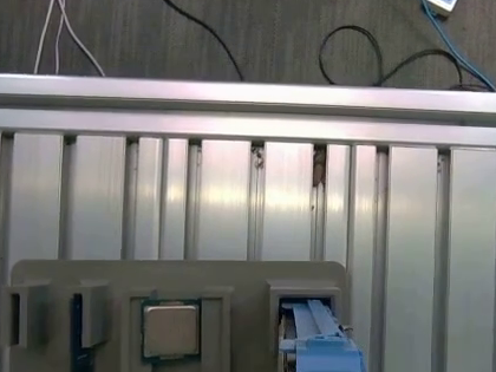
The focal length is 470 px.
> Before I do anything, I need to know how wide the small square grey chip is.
32 mm
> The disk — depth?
125 mm
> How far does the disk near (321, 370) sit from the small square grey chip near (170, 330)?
173 mm
